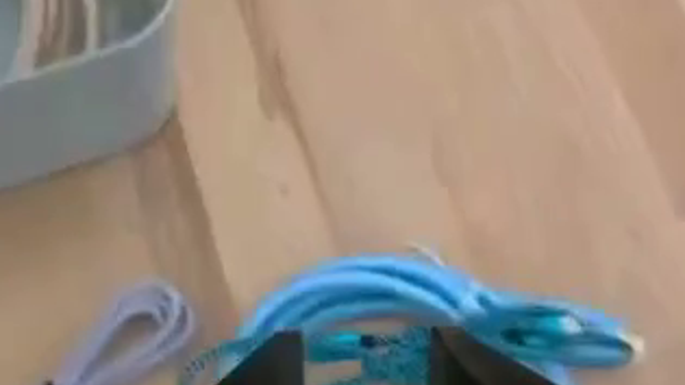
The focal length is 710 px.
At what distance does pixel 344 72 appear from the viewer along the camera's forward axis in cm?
30.0

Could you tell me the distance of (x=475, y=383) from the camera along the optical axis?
8.3cm

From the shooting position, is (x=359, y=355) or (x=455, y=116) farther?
(x=455, y=116)

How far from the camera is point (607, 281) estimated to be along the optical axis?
0.286m

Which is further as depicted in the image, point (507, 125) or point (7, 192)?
point (507, 125)

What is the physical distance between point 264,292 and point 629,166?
0.534ft

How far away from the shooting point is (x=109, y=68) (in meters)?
0.216

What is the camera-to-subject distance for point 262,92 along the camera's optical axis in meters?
0.292

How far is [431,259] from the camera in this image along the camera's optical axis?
0.914ft

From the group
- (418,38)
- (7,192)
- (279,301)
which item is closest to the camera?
(279,301)

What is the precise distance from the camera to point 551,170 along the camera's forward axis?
29.9 centimetres

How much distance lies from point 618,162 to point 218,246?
0.171 m

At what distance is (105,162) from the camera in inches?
10.75

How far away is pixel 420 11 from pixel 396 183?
8.1cm

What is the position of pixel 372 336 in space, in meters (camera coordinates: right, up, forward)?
(0.011, -0.052, 0.254)

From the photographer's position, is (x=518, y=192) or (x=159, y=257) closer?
(x=159, y=257)

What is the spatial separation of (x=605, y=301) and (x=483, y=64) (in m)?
0.111

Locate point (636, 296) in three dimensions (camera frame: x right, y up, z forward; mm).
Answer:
(116, -42, 286)

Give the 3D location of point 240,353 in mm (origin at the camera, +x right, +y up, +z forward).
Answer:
(-36, -56, 239)

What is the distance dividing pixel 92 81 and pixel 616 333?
0.668 ft

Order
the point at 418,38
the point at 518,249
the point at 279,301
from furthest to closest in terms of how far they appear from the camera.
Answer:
the point at 418,38 → the point at 518,249 → the point at 279,301

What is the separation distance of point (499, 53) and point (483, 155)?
0.049 meters

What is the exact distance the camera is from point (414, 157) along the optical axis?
0.958 ft
